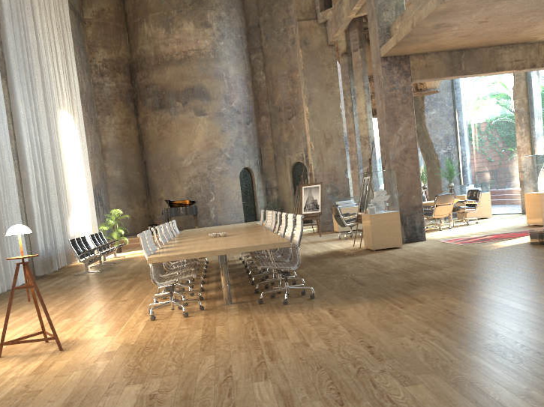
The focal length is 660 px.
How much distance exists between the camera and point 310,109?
20.6m

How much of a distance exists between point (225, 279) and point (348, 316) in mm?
2138

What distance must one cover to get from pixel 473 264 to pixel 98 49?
21.3 meters

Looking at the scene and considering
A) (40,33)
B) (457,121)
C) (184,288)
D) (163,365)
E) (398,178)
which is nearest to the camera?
(163,365)

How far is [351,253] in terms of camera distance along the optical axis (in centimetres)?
1288

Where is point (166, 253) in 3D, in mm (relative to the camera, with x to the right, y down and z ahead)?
(-1212, 583, 7601)

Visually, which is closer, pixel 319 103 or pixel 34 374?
pixel 34 374

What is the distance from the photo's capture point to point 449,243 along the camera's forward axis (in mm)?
12756

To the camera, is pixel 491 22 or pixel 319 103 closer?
pixel 491 22

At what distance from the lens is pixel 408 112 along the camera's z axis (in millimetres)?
13801

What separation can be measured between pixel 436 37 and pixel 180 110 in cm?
1589

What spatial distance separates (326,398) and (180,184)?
76.7 feet

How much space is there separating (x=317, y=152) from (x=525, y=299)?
14.5 m

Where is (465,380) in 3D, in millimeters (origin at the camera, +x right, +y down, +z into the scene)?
(1213, 1108, 4042)

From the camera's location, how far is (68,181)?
19015 millimetres

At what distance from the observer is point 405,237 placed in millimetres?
13801

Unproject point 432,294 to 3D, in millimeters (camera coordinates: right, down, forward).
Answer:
(1781, 1015, 7238)

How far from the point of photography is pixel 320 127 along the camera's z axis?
20675mm

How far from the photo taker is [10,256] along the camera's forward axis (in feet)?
42.6

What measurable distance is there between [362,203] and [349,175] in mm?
14384

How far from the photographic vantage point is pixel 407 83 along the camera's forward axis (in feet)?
45.3

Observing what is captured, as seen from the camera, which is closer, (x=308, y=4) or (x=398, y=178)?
(x=398, y=178)

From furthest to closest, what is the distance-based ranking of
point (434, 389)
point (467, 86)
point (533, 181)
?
point (533, 181), point (467, 86), point (434, 389)
